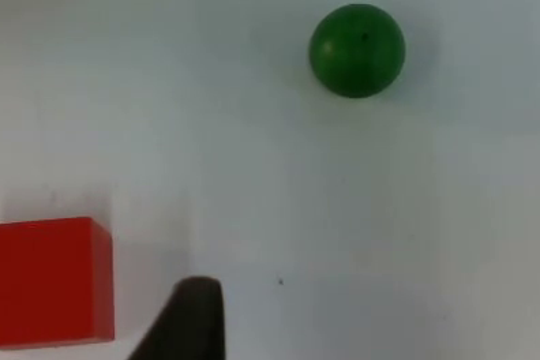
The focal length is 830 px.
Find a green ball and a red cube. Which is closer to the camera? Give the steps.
Green ball: pixel (357, 45), depth ≈ 37.4 cm
Red cube: pixel (38, 274), depth ≈ 32.9 cm
Comparison: 32.9 < 37.4
Closer: red cube
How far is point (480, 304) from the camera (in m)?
0.372
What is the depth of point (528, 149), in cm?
39.4
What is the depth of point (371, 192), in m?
0.389
